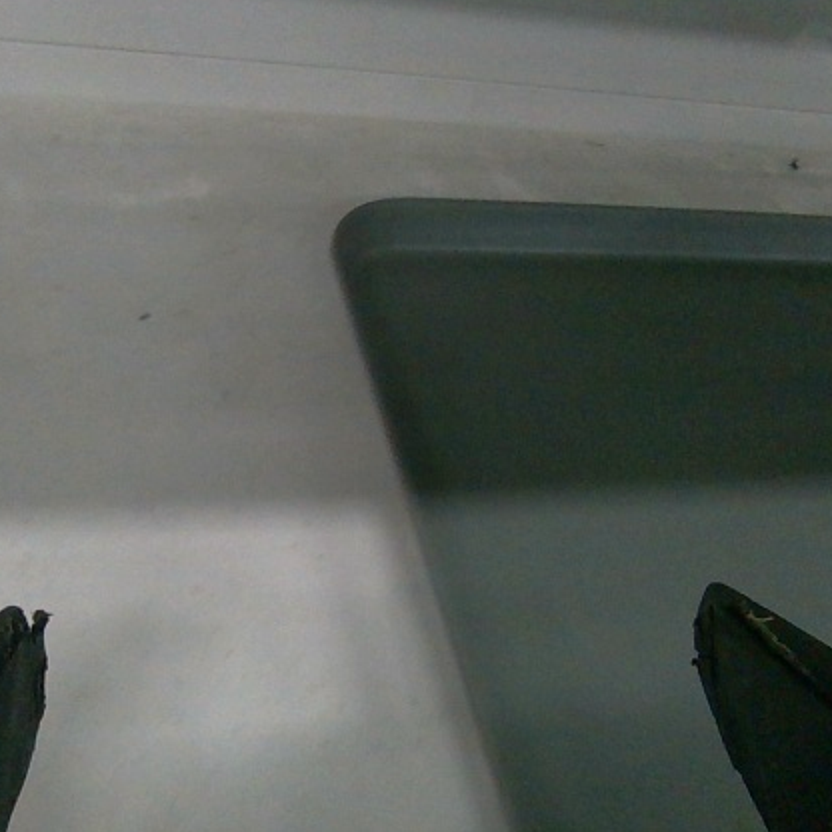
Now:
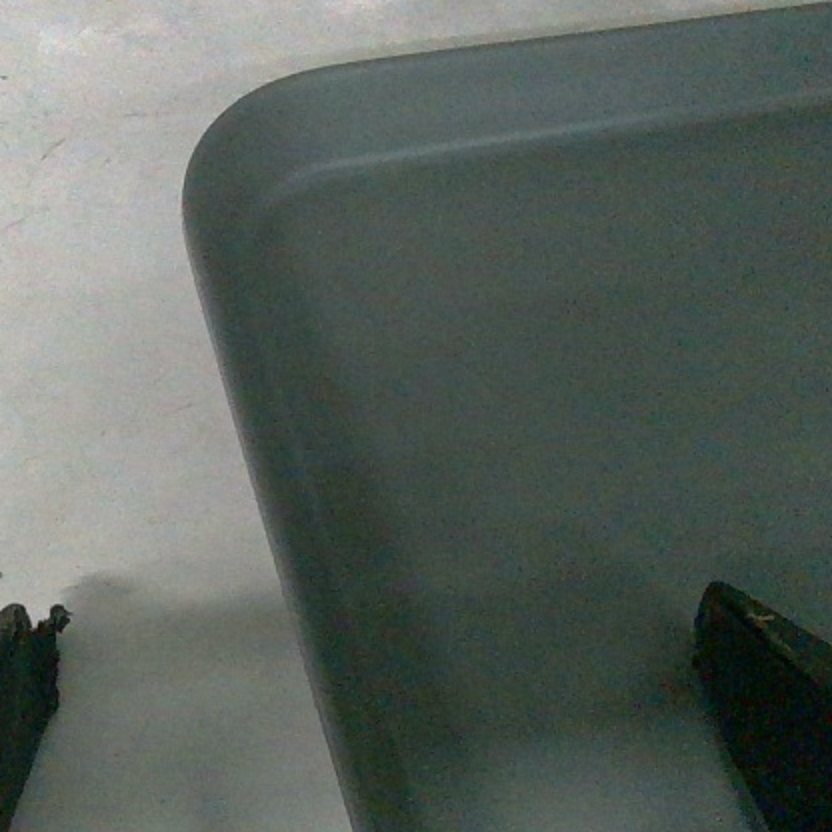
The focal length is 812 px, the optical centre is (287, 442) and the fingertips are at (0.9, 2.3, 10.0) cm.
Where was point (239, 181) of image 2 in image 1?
[359, 241]
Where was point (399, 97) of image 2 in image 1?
[450, 219]
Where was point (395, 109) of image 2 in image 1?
[447, 224]
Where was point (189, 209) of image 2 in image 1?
[334, 247]
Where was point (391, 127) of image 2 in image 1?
[442, 233]
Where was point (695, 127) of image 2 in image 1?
[613, 260]
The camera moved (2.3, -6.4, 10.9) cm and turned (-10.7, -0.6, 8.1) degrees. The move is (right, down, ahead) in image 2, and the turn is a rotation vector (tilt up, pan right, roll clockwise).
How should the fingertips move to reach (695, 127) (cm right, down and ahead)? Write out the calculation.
Same point in image 1: (613, 260)
Lens distortion: small
Without the rotation = (613, 260) rotated by (10.7, 0.6, -8.1) degrees = (603, 41)
Parallax in x = 603 - 695 = -92 px
Pixels from centre = 603 - 287 = 316 px
Depth = (focal length * move right - pixels from centre * move ahead) / parallax = (812 * 2.3 - 316 * 10.9) / (-92) = (1867.6 - 3444.4) / (-92) = -1576.8 / (-92) = 17.1 cm
Right of the camera: about 8.7 cm
Down from the camera: about -6.8 cm
Offset = (right, down, depth) - fingertips = (8.7, -6.8, 17.1) - (0.9, 2.3, 10.0) = (7.8, -9.1, 7.1) cm
Would closing now pinch that exact spot? no
